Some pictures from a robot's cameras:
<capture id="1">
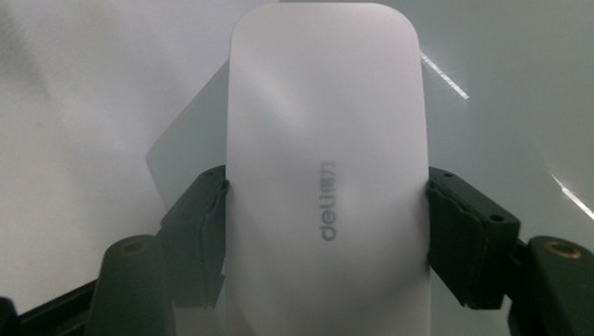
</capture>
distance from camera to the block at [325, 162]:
0.089 m
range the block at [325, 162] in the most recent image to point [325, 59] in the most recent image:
0.032 m
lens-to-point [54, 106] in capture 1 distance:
0.183 m
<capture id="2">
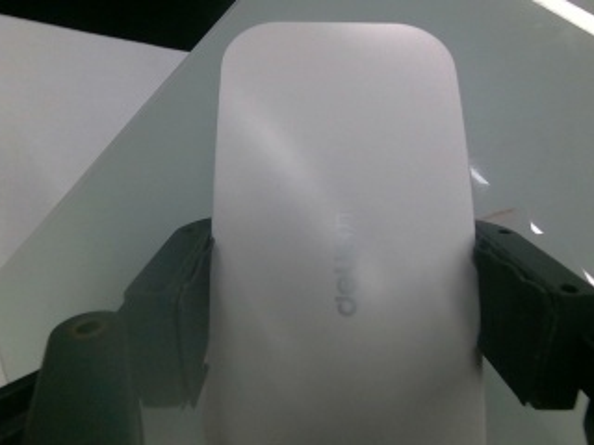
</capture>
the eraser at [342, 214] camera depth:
0.088 m
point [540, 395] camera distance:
0.070 m
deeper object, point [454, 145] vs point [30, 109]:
Point [30, 109]
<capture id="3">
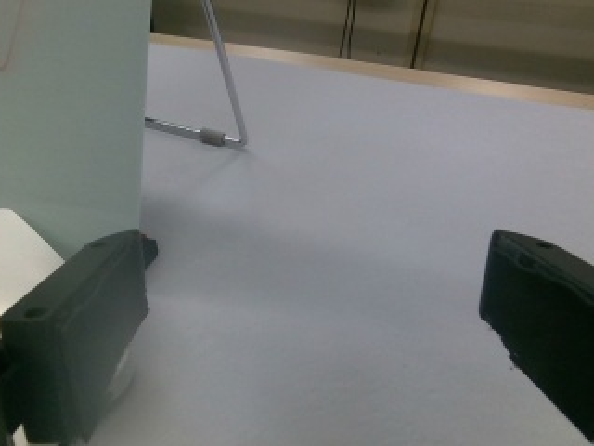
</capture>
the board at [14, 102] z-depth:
0.185 m
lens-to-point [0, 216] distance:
0.193 m
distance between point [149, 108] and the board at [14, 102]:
0.188 m
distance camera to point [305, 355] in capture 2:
0.083 m
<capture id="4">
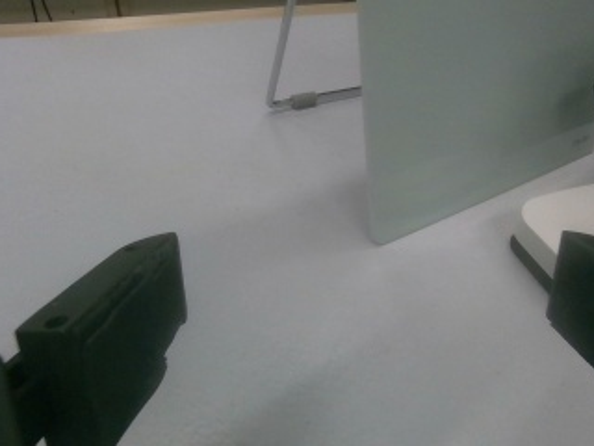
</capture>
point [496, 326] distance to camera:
0.172 m
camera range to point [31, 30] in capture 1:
0.207 m
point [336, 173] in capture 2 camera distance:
0.090 m
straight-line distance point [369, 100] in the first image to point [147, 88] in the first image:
0.197 m
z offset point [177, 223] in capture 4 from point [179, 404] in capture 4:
0.068 m
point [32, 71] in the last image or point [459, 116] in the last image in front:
Point [459, 116] in the last image
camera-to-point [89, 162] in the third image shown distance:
0.177 m
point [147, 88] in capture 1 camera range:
0.231 m
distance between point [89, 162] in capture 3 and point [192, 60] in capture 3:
0.352 m
